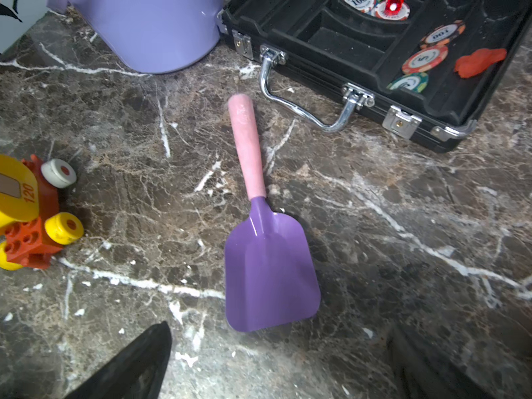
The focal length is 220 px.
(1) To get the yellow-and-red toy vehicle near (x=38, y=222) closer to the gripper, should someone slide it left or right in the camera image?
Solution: right
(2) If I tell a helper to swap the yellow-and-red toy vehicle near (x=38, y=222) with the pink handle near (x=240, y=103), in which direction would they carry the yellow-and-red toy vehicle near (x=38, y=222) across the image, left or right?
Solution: right
